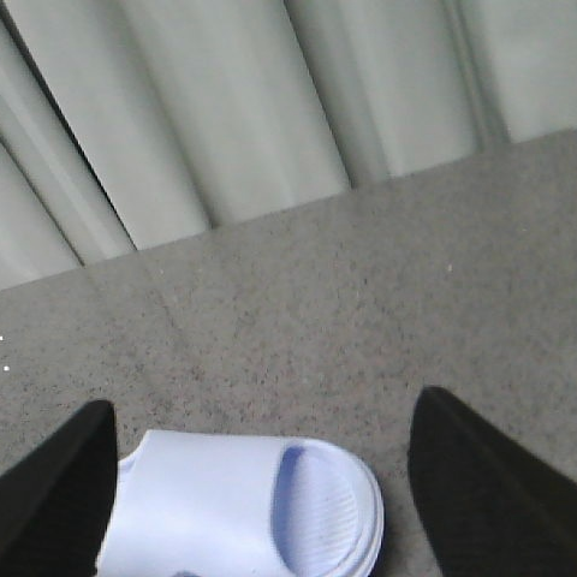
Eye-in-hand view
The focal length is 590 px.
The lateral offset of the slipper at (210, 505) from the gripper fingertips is one inch left.
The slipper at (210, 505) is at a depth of eleven inches.
